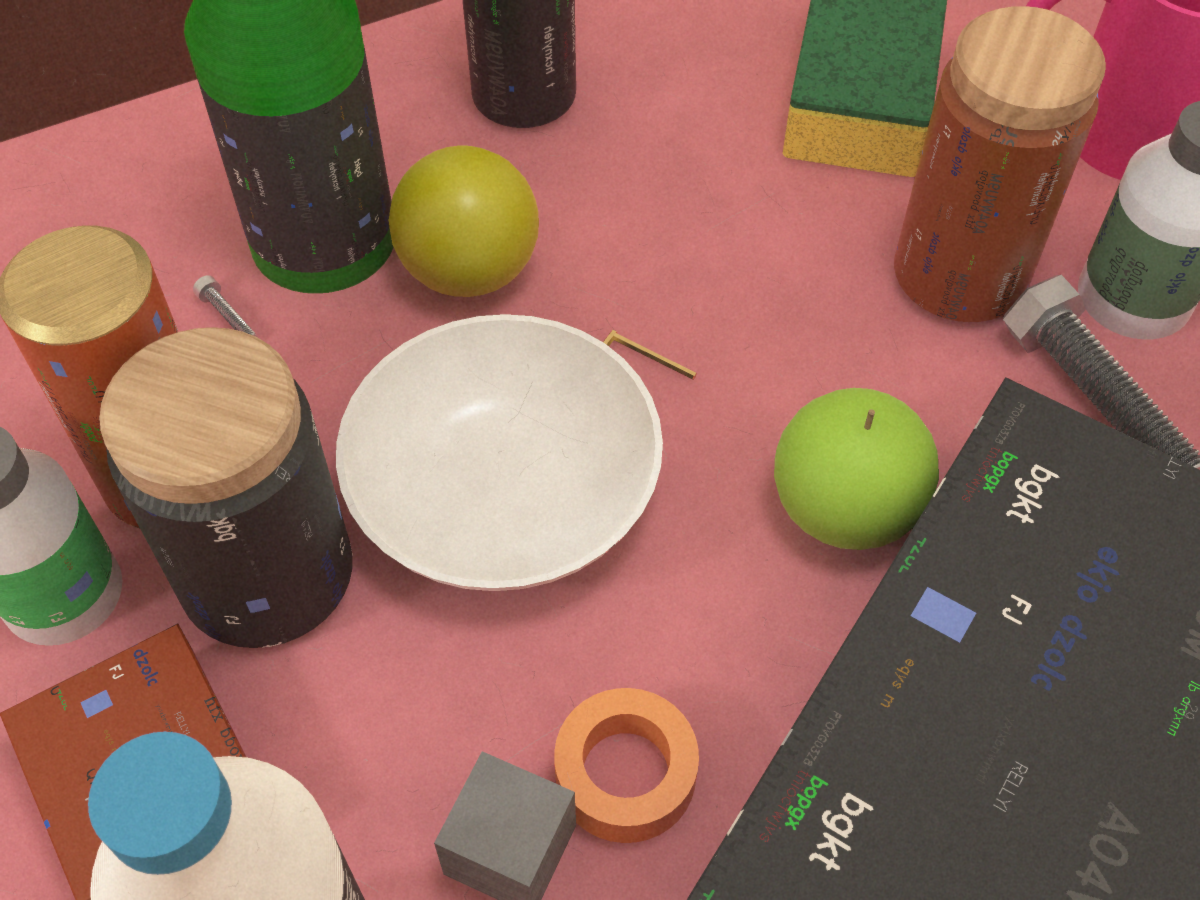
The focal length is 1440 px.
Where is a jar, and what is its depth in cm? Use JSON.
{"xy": [228, 484], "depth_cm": 47.0}
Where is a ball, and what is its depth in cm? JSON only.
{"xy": [463, 221], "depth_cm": 61.1}
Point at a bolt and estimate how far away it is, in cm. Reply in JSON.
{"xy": [1091, 365], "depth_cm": 61.4}
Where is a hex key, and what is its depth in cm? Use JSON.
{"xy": [648, 353], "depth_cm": 64.2}
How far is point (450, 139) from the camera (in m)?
0.718
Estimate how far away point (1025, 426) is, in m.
0.561
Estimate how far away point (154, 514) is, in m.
0.480
